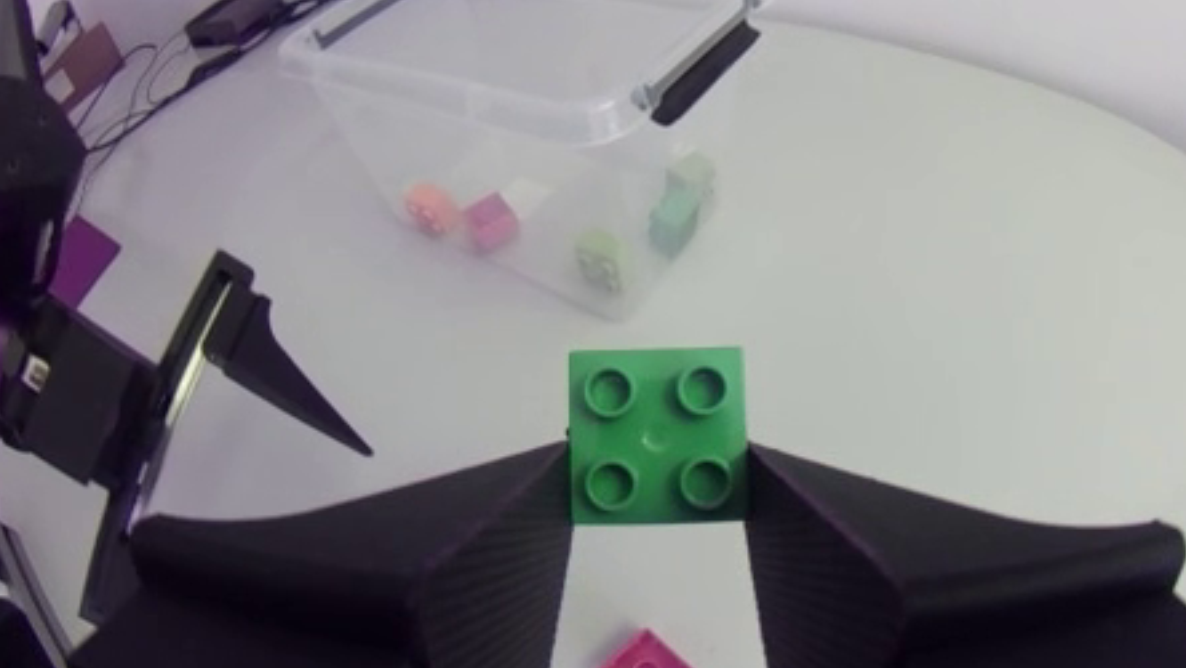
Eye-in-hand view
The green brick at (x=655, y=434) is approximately 3.3 cm in width.
